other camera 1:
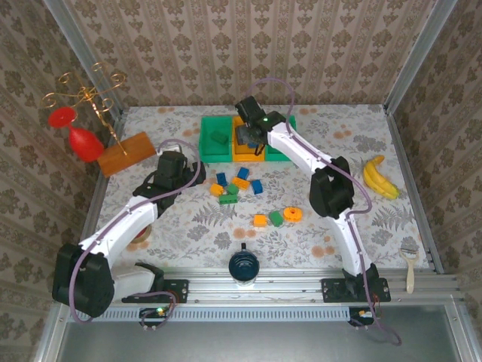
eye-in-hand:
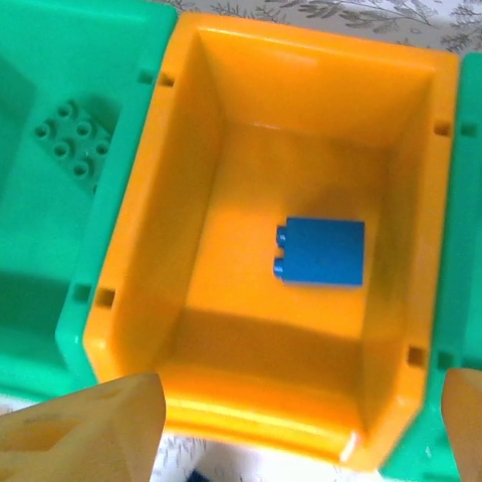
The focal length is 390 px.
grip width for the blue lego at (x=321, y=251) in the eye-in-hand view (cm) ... 4
